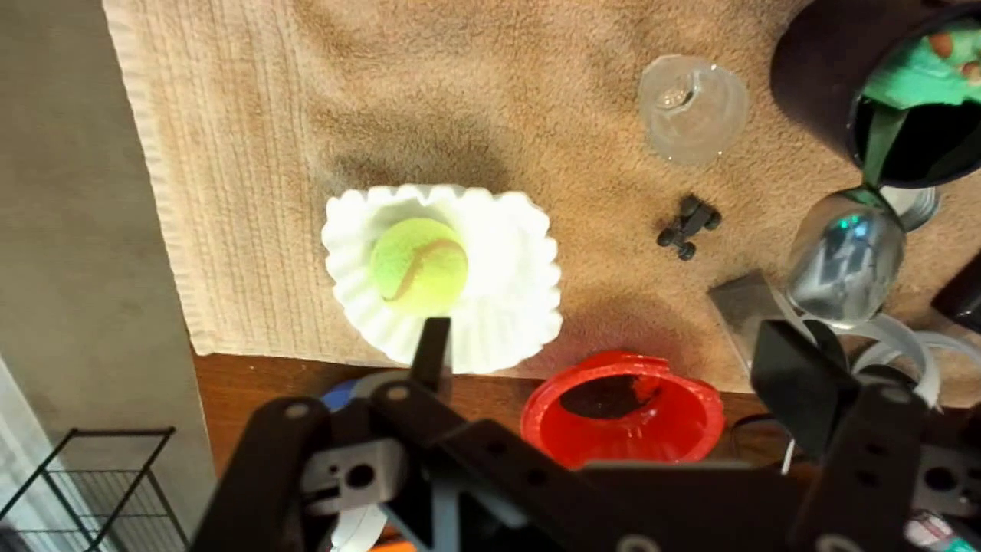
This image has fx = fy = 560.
If someone at the camera is told to take the rightmost of the two, which do they pick, the black cup or the yellow-green ball?
1. the black cup 2. the yellow-green ball
1
If the image is revealed gradually from the bottom up, which of the black cup or the yellow-green ball appears last?
1. the black cup 2. the yellow-green ball
1
Suppose the yellow-green ball is to be moved into the black cup's column of the photo. Is the needed shift toward the right?
1. yes 2. no
1
Is the red bowl at <708, 429> more or less of a hazard to an arm working on the left side of the view than to one on the right?
1. less 2. more
1
